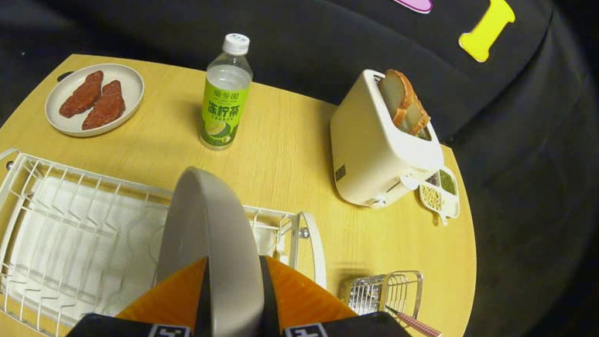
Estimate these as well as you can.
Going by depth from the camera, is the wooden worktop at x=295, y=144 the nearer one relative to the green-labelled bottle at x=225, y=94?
Nope.
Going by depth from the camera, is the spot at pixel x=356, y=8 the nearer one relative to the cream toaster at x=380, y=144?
Nope.
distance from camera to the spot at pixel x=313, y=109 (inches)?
Approximately 22.1 inches.
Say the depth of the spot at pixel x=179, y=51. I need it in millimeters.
Approximately 485 millimeters.
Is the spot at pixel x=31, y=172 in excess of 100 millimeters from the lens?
Yep.
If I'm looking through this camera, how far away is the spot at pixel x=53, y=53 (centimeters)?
Approximately 38.0 centimeters.
